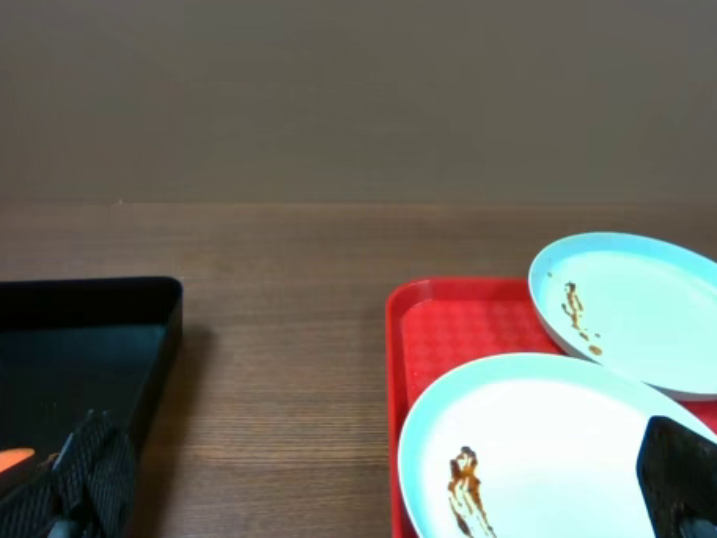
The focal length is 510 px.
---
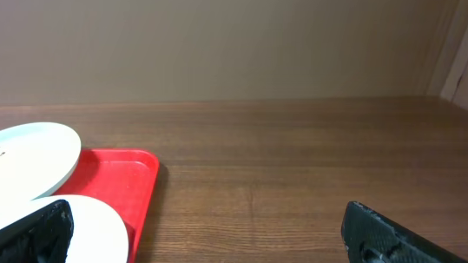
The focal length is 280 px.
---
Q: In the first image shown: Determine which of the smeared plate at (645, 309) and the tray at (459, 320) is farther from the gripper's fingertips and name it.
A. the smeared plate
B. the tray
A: A
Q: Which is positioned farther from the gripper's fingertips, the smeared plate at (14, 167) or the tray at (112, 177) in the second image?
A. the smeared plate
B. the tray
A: A
